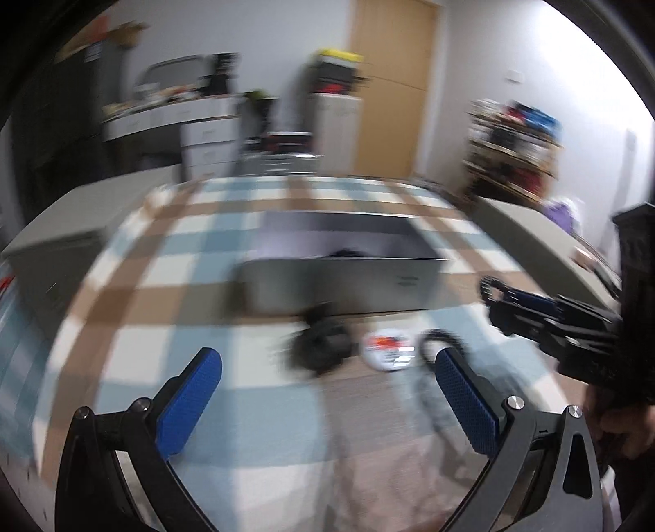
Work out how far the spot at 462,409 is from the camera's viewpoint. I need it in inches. About 3.0 in.
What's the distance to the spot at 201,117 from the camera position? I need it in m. About 1.191 m.
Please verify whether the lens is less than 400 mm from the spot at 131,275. Yep.
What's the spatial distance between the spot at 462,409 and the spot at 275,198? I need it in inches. About 18.3 in.
